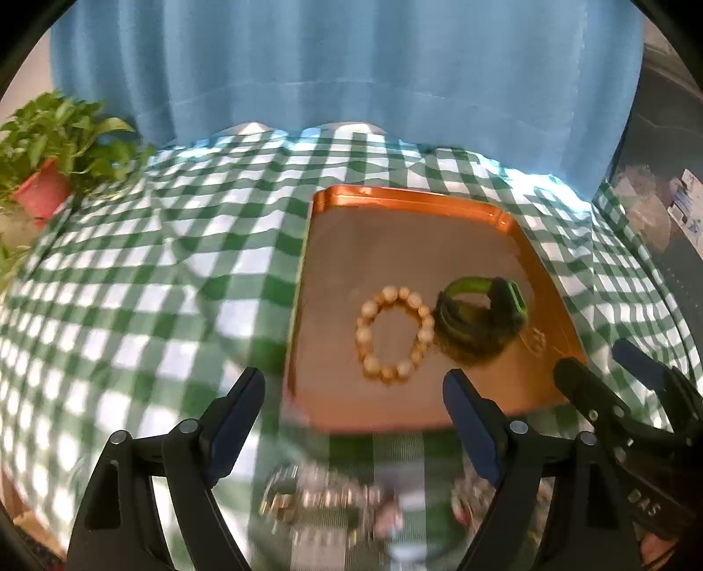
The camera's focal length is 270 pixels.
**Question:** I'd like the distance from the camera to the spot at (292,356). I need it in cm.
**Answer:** about 17.4 cm

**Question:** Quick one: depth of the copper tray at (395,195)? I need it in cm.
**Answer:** about 29.6 cm

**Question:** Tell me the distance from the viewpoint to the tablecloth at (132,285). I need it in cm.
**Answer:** about 20.9 cm

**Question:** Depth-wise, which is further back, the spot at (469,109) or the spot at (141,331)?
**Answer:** the spot at (469,109)

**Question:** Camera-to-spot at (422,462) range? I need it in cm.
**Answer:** about 14.2 cm

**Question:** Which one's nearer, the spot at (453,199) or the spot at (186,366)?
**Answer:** the spot at (186,366)

